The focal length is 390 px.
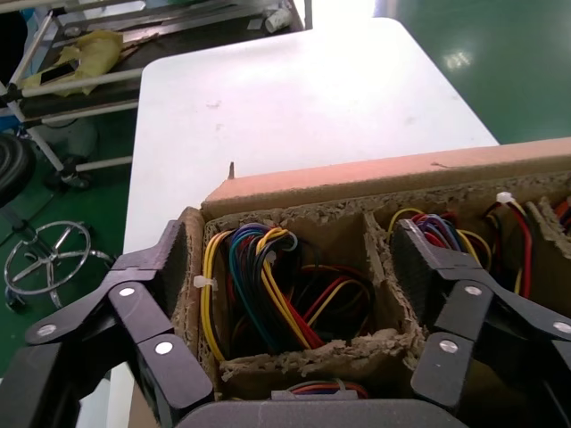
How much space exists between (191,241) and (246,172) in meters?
0.439

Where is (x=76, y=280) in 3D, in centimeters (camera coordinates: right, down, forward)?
(-81.6, 25.9, 146.4)

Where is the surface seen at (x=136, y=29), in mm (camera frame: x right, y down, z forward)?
(-651, -802, 1657)

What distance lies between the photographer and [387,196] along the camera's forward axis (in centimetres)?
22.2

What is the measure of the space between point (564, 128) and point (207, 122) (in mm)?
1731

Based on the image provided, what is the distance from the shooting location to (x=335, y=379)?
179mm

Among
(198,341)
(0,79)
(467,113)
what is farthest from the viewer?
(0,79)

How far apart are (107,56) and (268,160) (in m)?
1.148

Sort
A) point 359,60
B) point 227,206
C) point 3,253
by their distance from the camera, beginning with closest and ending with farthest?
point 227,206 → point 359,60 → point 3,253

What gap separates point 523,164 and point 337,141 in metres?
0.445

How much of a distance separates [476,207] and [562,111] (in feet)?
6.634

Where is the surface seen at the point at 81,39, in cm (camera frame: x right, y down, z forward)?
(-84.1, -72.0, 155.4)

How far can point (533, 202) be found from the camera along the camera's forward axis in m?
0.228

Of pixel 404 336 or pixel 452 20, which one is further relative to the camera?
pixel 452 20

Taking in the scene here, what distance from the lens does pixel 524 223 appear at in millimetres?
218

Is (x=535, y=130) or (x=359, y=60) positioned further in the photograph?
(x=535, y=130)

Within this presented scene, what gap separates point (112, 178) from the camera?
180.3cm

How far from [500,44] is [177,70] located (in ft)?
6.794

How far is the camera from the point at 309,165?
623mm

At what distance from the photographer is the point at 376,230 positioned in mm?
213

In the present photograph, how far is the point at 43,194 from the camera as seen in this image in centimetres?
179.1

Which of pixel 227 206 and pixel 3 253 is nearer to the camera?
pixel 227 206

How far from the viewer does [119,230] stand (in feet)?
5.298
